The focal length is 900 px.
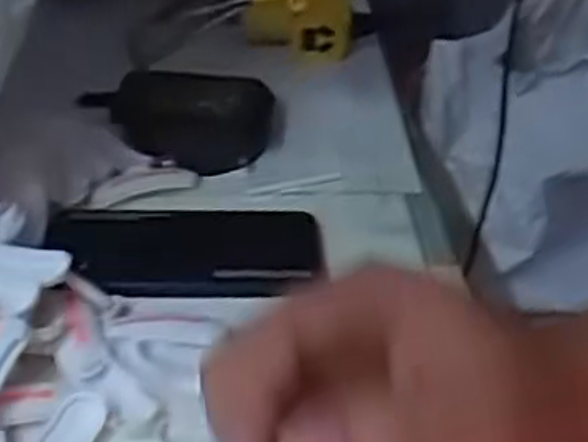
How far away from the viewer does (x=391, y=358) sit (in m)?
0.25

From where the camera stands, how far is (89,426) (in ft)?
1.35

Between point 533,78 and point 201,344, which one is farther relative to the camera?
point 533,78

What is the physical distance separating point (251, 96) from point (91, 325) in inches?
9.49

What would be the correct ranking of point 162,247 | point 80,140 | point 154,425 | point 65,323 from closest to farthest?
point 154,425 < point 65,323 < point 162,247 < point 80,140

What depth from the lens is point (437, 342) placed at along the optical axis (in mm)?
256

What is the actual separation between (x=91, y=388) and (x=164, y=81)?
0.29 m

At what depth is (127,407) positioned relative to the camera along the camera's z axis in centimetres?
42.1

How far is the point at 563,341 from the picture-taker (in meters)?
0.32

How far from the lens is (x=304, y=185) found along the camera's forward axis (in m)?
0.59

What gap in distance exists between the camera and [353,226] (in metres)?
0.56

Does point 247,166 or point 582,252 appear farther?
point 582,252

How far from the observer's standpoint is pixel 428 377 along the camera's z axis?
0.844 feet

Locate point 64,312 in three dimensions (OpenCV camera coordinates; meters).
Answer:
(-0.115, 0.046, 0.454)

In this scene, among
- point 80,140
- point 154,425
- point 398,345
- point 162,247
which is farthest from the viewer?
point 80,140

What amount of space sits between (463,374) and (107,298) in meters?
0.26

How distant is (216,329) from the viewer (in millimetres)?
467

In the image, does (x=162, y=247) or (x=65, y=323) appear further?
(x=162, y=247)

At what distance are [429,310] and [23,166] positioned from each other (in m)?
0.42

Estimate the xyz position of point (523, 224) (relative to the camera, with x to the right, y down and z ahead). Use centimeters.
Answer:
(19.9, 0.3, 77.3)

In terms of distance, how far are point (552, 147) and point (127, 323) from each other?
1.504 feet

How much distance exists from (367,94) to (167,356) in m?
0.35

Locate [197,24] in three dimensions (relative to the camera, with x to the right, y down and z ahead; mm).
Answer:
(-64, -130, 606)
